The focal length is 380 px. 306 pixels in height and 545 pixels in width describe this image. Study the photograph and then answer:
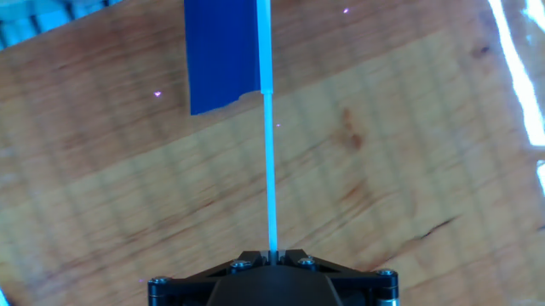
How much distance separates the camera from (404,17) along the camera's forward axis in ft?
1.479

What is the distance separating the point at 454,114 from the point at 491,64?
0.244ft

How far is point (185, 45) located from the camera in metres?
0.437

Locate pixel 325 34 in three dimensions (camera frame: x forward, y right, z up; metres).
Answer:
(0.447, 0.058, 0.144)

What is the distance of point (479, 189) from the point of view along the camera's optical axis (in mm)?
471

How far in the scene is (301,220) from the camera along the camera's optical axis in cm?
46.1

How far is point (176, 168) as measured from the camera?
44.7 cm

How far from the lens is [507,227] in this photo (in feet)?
1.563

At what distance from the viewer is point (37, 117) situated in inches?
17.07

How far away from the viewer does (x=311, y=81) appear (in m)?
0.450

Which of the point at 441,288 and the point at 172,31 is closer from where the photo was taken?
the point at 172,31

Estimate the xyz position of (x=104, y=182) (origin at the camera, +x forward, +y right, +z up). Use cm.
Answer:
(44.3, -19.7, -2.8)

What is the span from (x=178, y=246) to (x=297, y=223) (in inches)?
5.64

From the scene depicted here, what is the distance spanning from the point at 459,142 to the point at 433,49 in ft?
0.378

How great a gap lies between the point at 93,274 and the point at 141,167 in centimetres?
13.7

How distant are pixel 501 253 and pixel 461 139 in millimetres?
152

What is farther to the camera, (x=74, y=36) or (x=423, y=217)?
(x=423, y=217)

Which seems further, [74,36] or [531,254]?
[531,254]

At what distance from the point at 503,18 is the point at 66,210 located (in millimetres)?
559

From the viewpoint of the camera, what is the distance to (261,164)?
1.485 ft

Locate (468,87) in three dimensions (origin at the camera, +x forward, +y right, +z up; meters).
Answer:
(0.461, 0.230, 0.085)
